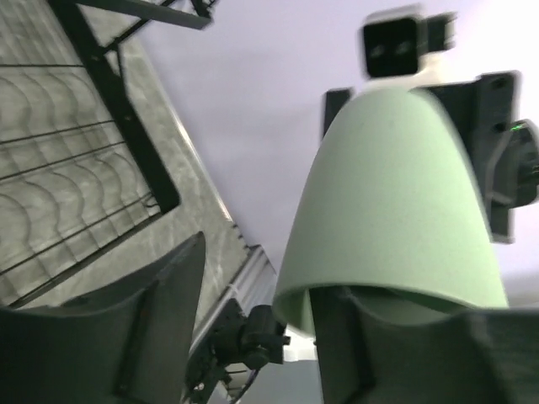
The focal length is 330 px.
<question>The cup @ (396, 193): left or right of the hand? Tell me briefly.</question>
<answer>Right!</answer>
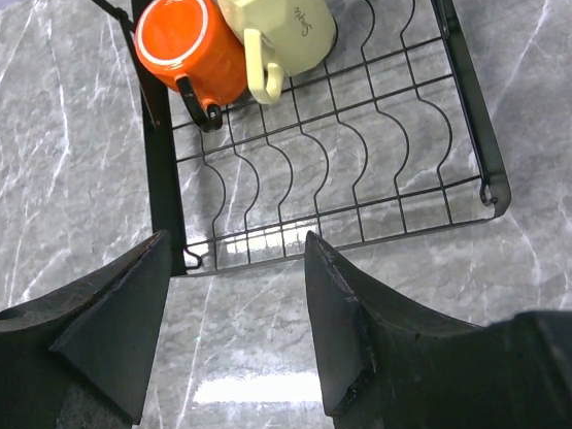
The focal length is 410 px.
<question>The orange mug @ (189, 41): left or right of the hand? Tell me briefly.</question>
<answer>Left!</answer>
